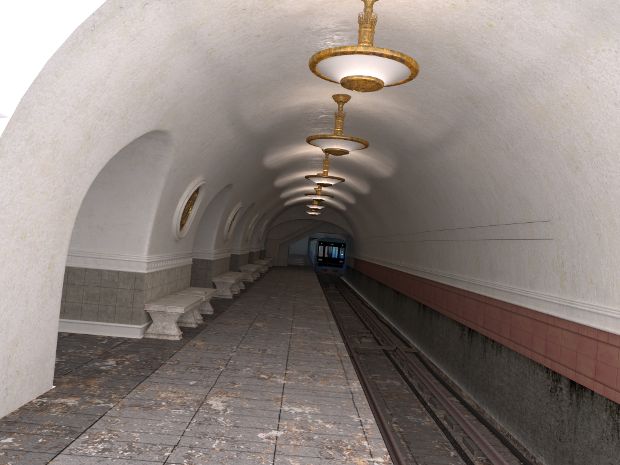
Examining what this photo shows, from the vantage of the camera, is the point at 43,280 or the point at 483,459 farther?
the point at 483,459

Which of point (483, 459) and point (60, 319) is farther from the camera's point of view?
point (60, 319)

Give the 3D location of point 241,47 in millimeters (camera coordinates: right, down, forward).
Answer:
(-737, -2001, 5809)

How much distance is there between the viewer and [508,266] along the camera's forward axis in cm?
845

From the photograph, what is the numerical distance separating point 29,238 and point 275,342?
4.75 metres

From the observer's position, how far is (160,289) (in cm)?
896

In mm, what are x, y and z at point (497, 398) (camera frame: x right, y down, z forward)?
(3064, 2699, 8750)

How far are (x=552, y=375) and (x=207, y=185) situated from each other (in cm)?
680

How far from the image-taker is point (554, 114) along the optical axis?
5.55m

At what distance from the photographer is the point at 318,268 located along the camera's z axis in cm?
3713

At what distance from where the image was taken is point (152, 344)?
7.65m

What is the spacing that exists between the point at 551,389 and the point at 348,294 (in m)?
21.6

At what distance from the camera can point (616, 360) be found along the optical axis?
18.0 ft

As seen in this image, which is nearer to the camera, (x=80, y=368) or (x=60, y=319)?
(x=80, y=368)

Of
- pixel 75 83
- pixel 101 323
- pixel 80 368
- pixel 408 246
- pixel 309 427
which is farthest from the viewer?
pixel 408 246

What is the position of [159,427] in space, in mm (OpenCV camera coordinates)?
(-1248, 1614, 4453)

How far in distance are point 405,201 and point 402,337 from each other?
181 inches

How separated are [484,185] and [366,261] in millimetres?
18656

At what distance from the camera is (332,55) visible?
4564mm

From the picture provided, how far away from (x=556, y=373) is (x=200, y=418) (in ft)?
15.3

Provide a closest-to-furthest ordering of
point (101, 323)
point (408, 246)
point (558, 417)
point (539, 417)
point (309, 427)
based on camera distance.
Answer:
point (309, 427), point (558, 417), point (539, 417), point (101, 323), point (408, 246)

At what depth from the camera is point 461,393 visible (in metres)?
10.4

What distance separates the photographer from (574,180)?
19.4ft
